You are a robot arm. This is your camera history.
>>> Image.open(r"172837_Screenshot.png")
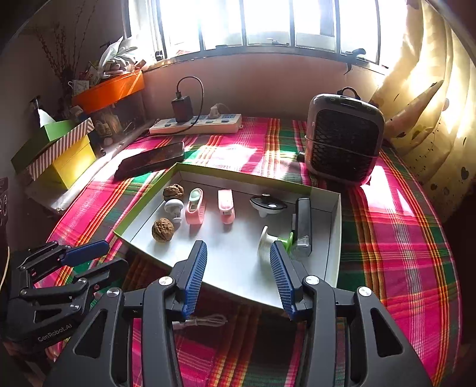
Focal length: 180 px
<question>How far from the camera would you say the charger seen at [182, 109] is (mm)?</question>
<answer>approx. 422 mm</answer>
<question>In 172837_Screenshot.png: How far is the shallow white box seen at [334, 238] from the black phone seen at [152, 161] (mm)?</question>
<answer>approx. 345 mm</answer>
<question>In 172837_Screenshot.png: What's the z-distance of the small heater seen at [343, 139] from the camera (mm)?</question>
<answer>approx. 210 mm</answer>
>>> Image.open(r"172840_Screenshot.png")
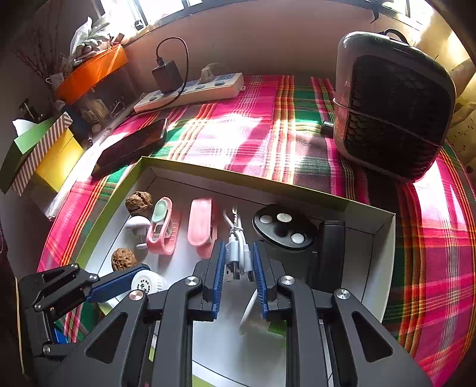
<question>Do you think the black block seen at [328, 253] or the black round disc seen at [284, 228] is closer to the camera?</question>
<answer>the black block</answer>
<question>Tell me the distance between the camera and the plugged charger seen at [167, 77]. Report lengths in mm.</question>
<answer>approx. 294 mm</answer>
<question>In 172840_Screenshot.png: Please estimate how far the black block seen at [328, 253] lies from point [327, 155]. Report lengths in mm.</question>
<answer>approx. 118 mm</answer>
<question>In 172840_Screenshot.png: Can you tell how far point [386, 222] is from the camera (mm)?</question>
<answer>approx. 96 mm</answer>
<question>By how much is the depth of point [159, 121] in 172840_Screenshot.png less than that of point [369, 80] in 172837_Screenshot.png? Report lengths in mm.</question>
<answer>67 mm</answer>
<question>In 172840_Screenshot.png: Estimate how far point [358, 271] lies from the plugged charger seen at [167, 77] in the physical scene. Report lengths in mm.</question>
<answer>approx. 425 mm</answer>
